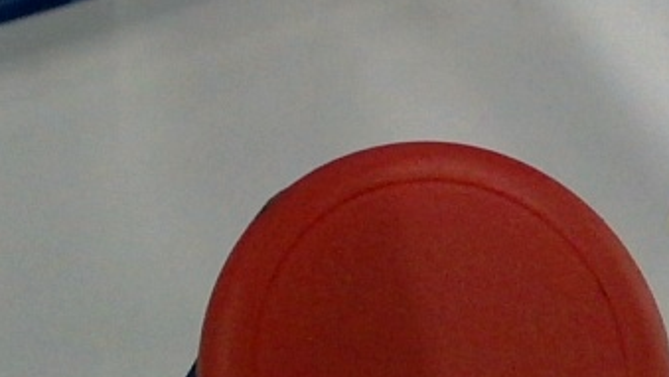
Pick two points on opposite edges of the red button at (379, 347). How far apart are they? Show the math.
True span ≈ 3.8 cm
Opposite edges: (202, 347), (668, 347)
Apparent span = 668 - 202 = 466 px
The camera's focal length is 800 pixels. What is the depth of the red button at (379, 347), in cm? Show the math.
Distance from the camera = focal length × true span / apparent span = 800 × 3.8 / 466 = 6.5 cm
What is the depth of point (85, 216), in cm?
33.4
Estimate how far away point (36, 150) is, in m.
0.36
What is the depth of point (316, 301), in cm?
6.6
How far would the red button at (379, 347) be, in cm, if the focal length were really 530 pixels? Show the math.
Distance from the camera = focal length × true span / apparent span = 530 × 3.8 / 466 = 4.3 cm
